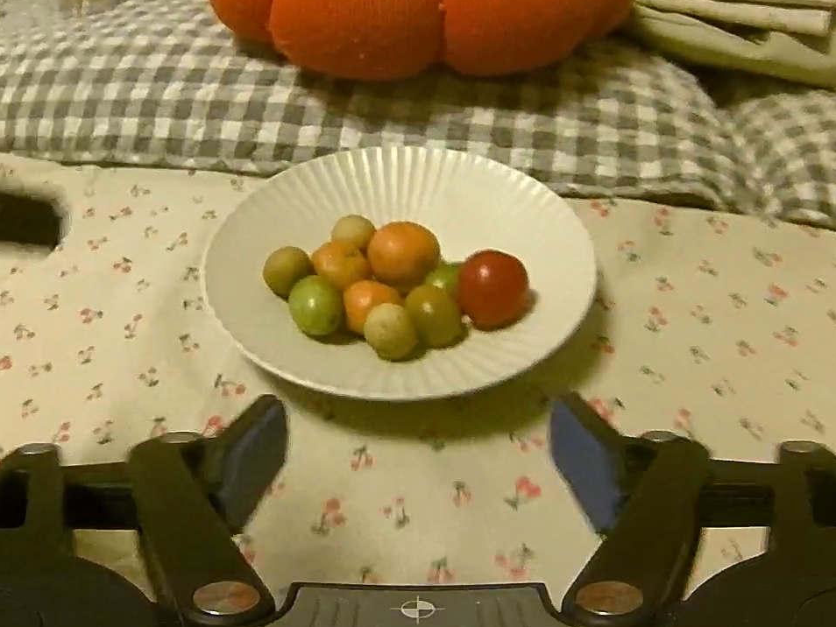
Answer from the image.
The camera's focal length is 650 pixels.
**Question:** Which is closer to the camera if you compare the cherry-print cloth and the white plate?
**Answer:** The cherry-print cloth.

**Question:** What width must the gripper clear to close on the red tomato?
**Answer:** 3.6 centimetres.

